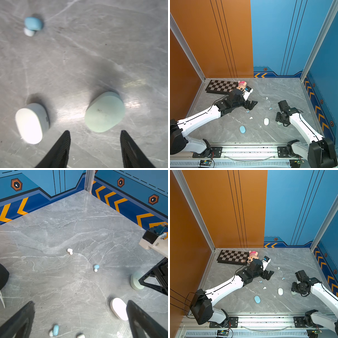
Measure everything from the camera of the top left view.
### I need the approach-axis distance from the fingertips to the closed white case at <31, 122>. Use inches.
around 1.6 in

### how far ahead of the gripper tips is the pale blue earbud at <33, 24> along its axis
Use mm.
around 84 mm

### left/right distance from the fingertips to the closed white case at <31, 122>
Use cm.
left by 9.5 cm

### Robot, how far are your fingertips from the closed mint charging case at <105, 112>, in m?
around 0.034 m

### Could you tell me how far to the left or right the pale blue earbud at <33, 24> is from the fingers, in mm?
left by 80 mm

